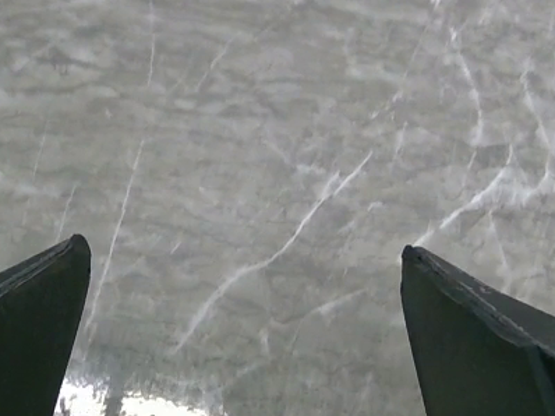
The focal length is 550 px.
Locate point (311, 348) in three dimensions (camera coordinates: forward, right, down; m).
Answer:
(0.217, 0.013, 0.055)

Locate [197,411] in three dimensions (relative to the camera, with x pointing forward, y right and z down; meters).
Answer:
(0.199, -0.029, 0.074)

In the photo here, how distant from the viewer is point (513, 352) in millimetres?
84

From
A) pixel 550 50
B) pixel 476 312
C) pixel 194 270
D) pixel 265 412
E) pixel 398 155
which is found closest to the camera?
pixel 476 312

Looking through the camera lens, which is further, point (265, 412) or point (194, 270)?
point (194, 270)

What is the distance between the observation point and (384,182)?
0.26m

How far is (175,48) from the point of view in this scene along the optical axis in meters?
0.28

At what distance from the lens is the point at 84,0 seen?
0.28 m

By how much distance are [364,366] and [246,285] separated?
5.7cm

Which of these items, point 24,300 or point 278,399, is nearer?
point 24,300

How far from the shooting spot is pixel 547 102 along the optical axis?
303 mm

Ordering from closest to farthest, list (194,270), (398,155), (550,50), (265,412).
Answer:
(265,412), (194,270), (398,155), (550,50)

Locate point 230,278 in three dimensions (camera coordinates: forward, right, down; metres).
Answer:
(0.225, -0.019, 0.029)

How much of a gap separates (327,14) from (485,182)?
128mm

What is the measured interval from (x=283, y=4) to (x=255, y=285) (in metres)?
0.17

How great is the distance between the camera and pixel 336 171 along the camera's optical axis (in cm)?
25.8

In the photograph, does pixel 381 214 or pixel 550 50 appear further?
pixel 550 50

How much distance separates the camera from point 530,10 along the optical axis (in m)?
0.34

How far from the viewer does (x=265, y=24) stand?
296 mm

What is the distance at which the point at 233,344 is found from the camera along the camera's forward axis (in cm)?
21.3

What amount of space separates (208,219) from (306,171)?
0.05m

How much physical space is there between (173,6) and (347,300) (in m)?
0.18

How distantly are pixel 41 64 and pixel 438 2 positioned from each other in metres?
0.23
